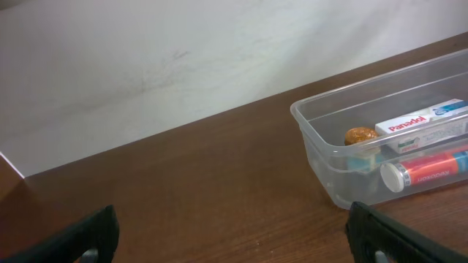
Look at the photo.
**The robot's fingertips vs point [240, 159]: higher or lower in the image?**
The robot's fingertips are lower in the image.

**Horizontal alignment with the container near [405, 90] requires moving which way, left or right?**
Pretty sure it's right.

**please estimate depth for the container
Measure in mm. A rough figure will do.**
348 mm or so.

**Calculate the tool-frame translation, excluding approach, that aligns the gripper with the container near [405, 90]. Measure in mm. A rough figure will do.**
The gripper should go 252 mm to the right and 26 mm down.

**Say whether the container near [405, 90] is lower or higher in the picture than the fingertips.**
The container near [405, 90] is higher in the picture.

